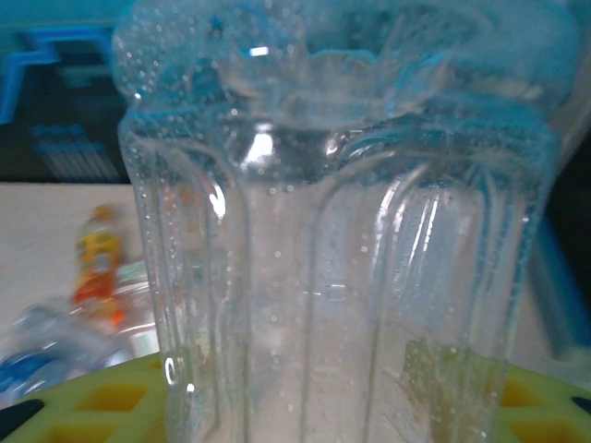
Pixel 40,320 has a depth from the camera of 49.3 cm.
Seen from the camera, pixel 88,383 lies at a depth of 6.8 cm.
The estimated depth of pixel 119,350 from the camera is 46.1 cm.
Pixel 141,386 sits 6.8 cm from the camera.
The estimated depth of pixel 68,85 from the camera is 57.4 cm.
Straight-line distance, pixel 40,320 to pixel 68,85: 36.6 cm.
